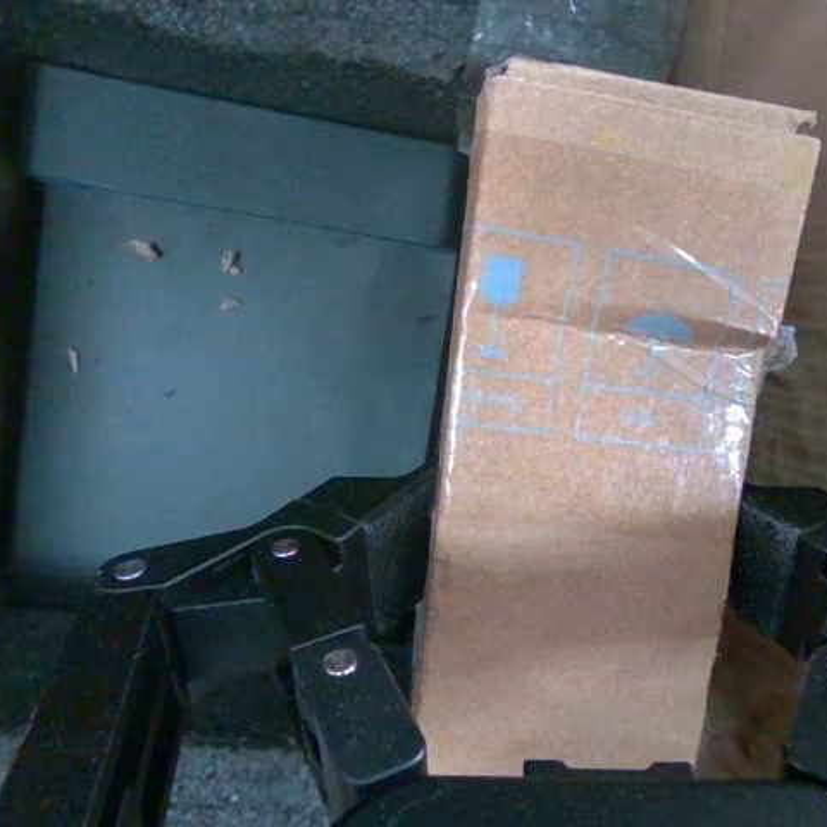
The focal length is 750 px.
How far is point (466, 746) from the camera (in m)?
0.133
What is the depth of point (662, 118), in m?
0.114
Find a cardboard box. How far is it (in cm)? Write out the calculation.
Pixel: (641, 180)
Opposite edges: (445, 408), (745, 466)
Size in the image = sqrt((745 - 445)**2 + (466 - 408)**2) = 306 px
True size ~ 5.1 cm
Depth = focal length * true size / size in the image = 750 * 5.1 / 306 = 12.5 cm
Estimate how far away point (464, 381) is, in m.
0.122
